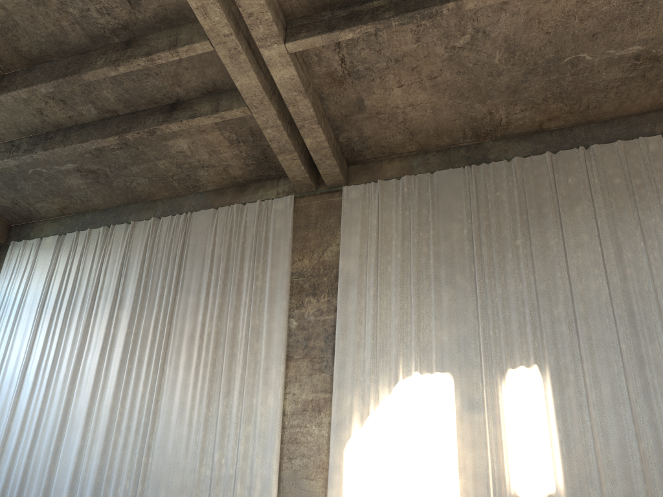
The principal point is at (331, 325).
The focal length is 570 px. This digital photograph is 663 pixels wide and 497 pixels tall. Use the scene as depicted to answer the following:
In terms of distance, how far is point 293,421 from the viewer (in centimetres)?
1022

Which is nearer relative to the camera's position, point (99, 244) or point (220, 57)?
point (220, 57)

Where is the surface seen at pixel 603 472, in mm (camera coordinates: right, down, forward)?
(3916, 2125, 8204)

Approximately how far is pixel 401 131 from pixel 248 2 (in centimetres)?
405

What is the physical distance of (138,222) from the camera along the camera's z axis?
13.3 metres

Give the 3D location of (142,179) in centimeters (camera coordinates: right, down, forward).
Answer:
(-432, -333, 1299)

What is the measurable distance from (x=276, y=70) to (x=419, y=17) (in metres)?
2.45

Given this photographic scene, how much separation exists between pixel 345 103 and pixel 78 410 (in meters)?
8.05

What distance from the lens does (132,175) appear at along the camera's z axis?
1287 centimetres

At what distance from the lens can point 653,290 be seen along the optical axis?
9.14m

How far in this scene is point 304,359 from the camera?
10.7m

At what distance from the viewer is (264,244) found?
11.9 meters

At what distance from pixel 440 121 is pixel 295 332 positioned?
496cm

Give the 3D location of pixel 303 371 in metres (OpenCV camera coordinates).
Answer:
(-0.51, 0.85, 10.57)

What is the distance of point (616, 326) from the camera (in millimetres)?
9066

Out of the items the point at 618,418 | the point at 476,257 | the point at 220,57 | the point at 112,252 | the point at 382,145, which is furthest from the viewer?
the point at 112,252

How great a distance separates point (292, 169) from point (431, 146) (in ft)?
9.49

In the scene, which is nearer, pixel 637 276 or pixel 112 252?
pixel 637 276

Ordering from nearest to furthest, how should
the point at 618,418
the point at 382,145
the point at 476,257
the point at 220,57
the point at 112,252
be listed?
the point at 618,418
the point at 220,57
the point at 476,257
the point at 382,145
the point at 112,252

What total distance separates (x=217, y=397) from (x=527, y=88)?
315 inches

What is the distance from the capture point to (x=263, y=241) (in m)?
11.9

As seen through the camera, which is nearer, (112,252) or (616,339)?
(616,339)

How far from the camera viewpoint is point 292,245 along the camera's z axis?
1186 cm
